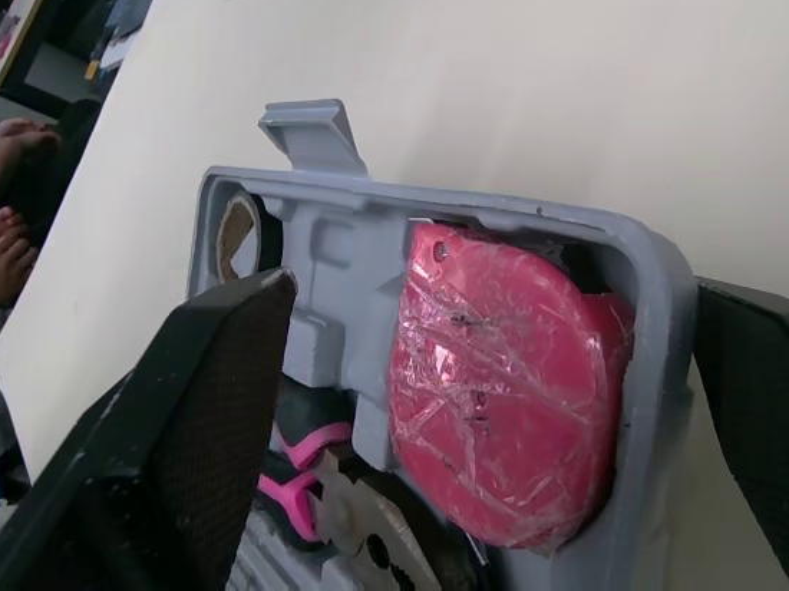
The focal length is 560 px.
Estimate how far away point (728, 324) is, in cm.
8.1
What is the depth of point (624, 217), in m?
0.08
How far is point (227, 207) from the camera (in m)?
0.20
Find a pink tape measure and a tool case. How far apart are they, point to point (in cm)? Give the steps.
Pink tape measure: pixel (504, 385), depth ≈ 9.6 cm
Tool case: pixel (662, 283), depth ≈ 7.8 cm
Difference across the image ≈ 2.7 cm
Depth difference = 9.6 - 7.8 = 1.8 cm
Total distance = sqrt(difference across the image^2 + depth difference^2) = sqrt(2.7^2 + 1.8^2) = 3.2 cm
